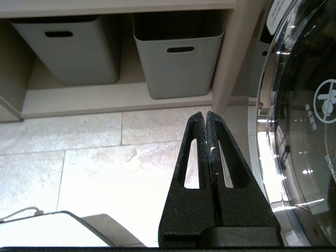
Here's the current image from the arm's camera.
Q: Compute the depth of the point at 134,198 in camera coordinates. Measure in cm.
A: It's 76.0 cm away.
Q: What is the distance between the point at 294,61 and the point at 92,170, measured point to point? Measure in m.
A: Roughly 0.706 m in a straight line.
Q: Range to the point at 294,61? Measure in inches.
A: Around 13.0 in.
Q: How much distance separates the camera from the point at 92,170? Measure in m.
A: The depth is 0.810 m.
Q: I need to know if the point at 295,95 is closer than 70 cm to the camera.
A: Yep
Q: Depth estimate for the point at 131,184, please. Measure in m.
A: It's 0.783 m away.
